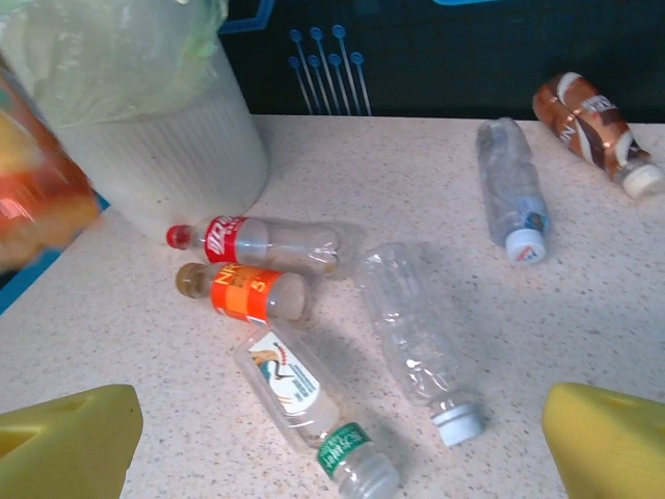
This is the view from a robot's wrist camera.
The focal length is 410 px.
Which lateral side of the blue-cap bottle near (511, 191), as seen in the photo, are the fingertips on?
=> left
Which way must the blue-cap bottle near (511, 191) move to reach the green-cap bottle near (307, 399), left or right?
=> left
Which horizontal way, in image terms, does the red-label bottle near (261, 242) need to be moved to align with the gripper?
=> right
So, the orange-label bottle near (250, 294) or the brown bottle near (587, 124), which would you say is closer to the gripper's fingertips?
=> orange-label bottle
The blue-cap bottle near (511, 191) won't move. To reach it, does the green-cap bottle near (307, 399) go up or down in the image?
=> up
Destination is the green-cap bottle near (307, 399). Moving the red-label bottle near (261, 242) there: closer to the camera or farther from the camera?
=> closer
